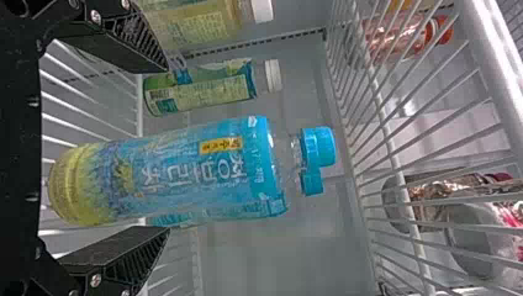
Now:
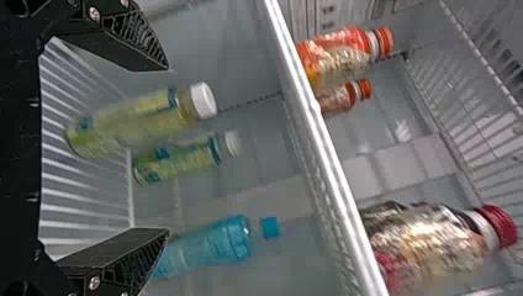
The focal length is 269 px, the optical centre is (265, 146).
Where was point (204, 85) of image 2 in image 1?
out of view
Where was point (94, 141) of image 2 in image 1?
hidden
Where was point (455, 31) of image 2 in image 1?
out of view
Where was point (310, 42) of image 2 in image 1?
out of view
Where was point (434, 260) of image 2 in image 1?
out of view
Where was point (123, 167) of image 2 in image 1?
[133, 86]
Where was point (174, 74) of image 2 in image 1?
out of view
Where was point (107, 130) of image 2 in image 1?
hidden
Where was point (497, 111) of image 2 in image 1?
out of view
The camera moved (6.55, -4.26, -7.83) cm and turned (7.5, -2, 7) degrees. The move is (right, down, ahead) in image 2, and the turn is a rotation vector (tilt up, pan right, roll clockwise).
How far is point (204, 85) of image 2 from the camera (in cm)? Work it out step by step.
Match in image 1: out of view, so can't triangulate
Depth ~ 32.5 cm
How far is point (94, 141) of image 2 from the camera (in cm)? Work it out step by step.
Match in image 1: hidden, so can't triangulate
Depth ~ 31.8 cm
